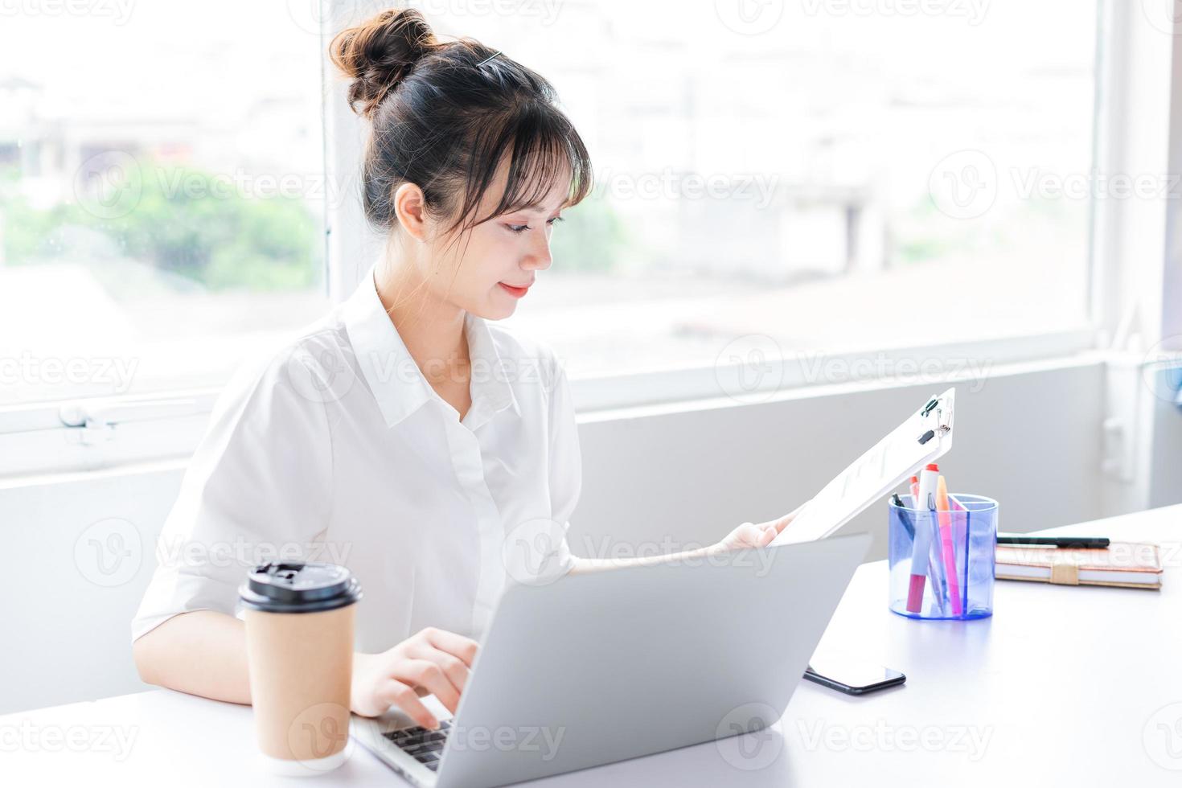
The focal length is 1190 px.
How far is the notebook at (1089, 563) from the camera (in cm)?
144.3
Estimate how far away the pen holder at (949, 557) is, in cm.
130.3
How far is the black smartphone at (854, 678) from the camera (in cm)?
112.1
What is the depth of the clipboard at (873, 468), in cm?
113.3
